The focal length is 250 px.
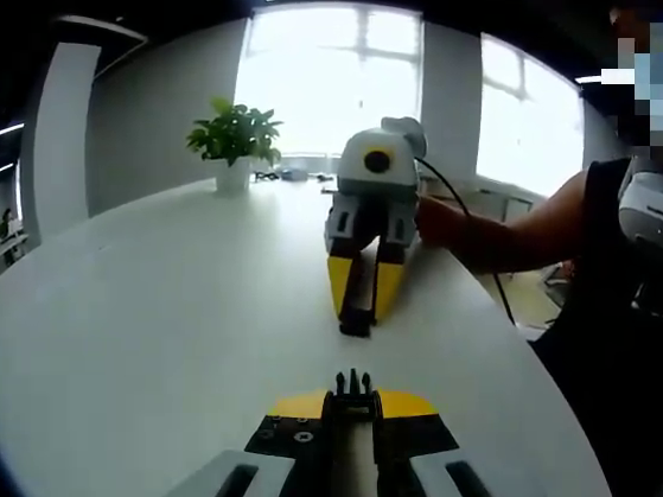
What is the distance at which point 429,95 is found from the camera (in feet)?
6.276

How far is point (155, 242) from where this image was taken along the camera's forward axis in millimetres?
356

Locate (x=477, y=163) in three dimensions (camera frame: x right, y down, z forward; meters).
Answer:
(1.412, -0.881, 2.077)

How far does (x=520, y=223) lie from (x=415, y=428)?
0.410 metres

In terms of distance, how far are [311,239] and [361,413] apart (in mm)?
287

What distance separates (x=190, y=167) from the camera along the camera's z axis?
2.186m

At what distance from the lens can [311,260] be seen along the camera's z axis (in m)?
0.301

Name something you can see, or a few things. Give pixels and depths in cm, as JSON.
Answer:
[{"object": "black plastic buckle", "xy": [352, 384], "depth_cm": 12.9}, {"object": "potted plant", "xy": [236, 139], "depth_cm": 77.6}]

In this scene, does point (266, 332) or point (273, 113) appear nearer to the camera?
point (266, 332)

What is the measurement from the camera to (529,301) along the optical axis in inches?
66.51

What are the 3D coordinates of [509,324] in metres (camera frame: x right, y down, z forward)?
(0.166, 0.067, 0.184)

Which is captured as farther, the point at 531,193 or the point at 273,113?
the point at 531,193

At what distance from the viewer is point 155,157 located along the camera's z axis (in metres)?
2.105

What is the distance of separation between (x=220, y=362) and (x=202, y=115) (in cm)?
265.1

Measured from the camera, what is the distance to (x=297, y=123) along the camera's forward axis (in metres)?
2.169

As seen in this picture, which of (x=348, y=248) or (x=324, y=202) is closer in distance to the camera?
(x=348, y=248)

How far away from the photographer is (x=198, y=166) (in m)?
2.186

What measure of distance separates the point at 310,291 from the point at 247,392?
123 mm
